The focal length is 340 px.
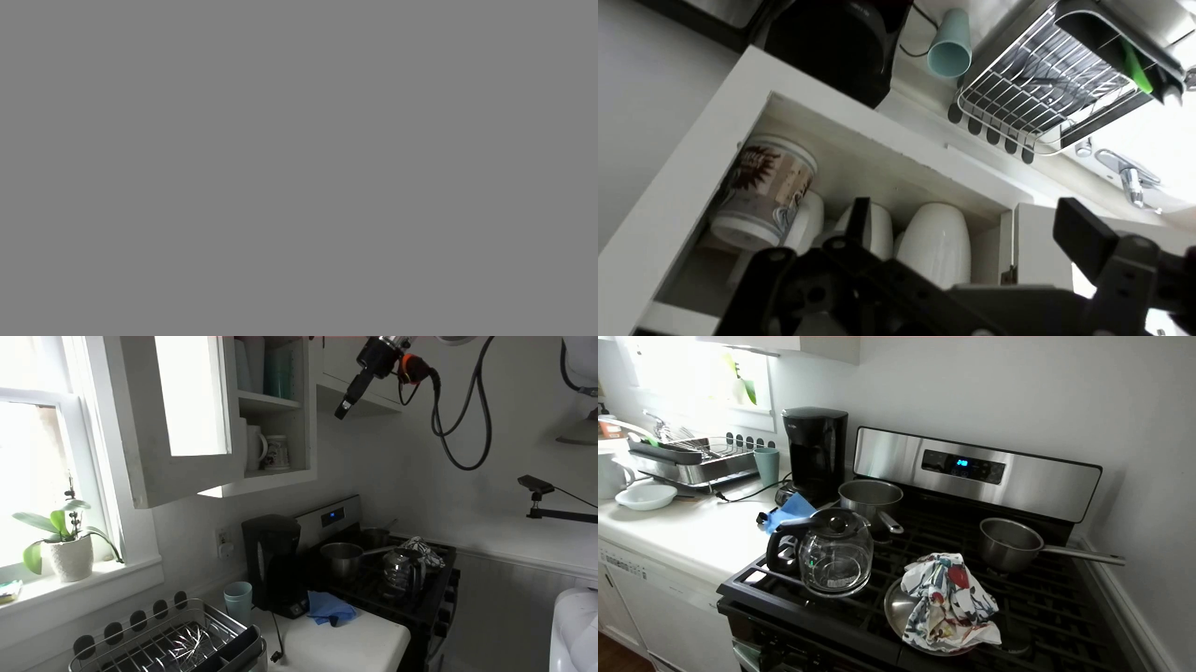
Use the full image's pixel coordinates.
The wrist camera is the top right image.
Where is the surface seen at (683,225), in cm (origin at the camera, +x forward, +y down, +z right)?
(26.1, 4.2, -16.3)

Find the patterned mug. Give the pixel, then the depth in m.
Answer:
[765, 186], 0.371 m

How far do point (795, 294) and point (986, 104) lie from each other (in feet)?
2.825

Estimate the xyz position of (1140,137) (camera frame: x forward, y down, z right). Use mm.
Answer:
(952, -89, 675)

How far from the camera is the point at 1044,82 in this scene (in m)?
0.803

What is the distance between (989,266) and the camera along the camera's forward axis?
1.490ft

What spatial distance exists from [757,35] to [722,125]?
39.5cm

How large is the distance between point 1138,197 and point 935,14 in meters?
0.849

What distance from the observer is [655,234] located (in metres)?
0.250

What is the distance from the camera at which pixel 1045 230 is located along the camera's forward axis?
0.398 meters

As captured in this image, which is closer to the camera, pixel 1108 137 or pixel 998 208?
pixel 998 208

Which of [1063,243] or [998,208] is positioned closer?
[1063,243]

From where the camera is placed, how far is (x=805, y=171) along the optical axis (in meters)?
0.401

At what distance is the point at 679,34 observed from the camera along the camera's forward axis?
653 millimetres

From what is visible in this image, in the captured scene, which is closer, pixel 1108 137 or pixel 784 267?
pixel 784 267

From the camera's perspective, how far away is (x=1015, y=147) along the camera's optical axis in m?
0.957

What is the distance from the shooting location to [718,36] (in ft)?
1.979

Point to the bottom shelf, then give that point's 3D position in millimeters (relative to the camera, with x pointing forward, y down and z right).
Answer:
(864, 159), at (383, -12, -38)

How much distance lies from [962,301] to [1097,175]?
119.9cm
